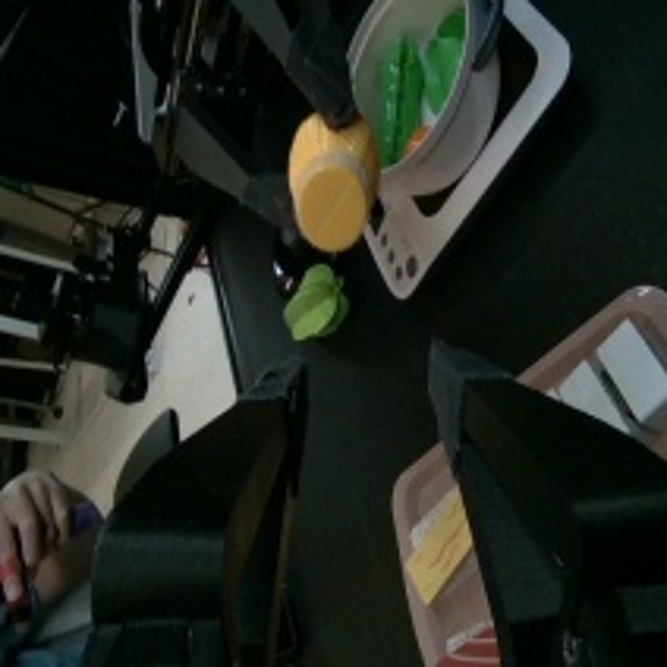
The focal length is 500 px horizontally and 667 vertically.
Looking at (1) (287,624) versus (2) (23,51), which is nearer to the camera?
(1) (287,624)

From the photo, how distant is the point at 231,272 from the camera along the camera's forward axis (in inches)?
26.30

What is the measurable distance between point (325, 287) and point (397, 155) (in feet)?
0.391

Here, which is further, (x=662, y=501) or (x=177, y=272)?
(x=177, y=272)

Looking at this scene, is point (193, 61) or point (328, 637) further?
point (328, 637)

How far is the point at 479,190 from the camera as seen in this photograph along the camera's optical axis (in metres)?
0.341

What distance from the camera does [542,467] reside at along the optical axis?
84 millimetres

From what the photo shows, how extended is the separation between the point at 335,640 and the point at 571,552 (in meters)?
0.387

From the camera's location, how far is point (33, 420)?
3.808 meters

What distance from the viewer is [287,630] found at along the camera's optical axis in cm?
45.5

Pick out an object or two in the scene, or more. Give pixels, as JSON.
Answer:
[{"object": "corn", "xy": [328, 180]}]

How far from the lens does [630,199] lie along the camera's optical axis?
0.968 ft

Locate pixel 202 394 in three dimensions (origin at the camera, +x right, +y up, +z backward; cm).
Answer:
(-59.4, -20.9, -227.0)

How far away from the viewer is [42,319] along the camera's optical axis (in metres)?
0.743

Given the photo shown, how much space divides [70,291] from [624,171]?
750mm

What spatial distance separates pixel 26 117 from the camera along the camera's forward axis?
0.656m

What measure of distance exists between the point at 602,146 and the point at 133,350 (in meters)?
0.694

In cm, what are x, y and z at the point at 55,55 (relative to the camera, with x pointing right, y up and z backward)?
(-36.5, 27.4, -64.7)
